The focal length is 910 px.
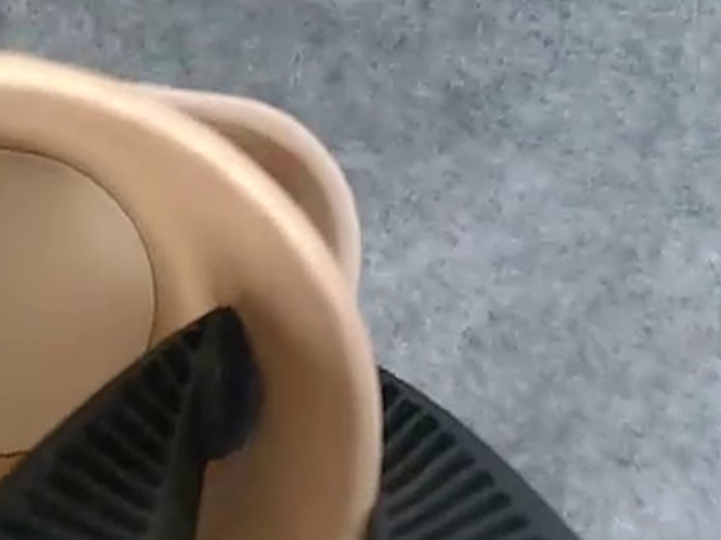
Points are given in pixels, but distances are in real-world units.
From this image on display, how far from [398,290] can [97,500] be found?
17.8cm

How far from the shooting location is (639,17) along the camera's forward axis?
0.273m

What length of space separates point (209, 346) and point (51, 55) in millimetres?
149

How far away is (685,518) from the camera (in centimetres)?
29.2

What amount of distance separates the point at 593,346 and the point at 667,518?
0.193 feet

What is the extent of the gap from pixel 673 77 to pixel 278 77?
0.120 metres

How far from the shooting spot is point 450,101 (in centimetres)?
26.5

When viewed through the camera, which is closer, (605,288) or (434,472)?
(434,472)

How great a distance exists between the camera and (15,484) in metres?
0.095

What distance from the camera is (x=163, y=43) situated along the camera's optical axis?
9.76 inches

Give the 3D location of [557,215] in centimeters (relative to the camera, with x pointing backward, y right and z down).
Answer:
(-27.5, 5.9, -1.6)

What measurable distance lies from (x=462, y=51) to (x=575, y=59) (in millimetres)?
35

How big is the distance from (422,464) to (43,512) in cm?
4.1

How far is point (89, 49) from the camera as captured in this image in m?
0.245

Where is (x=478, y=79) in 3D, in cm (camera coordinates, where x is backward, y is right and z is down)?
(-26.6, 3.5, -5.6)

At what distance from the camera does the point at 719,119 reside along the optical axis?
281 millimetres

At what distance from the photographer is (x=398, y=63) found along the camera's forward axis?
261mm

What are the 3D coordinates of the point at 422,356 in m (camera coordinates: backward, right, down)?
(-0.274, 0.018, 0.026)

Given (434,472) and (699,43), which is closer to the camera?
(434,472)

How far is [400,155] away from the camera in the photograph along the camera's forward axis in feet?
0.867

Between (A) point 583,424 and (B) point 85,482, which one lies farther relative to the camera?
(A) point 583,424
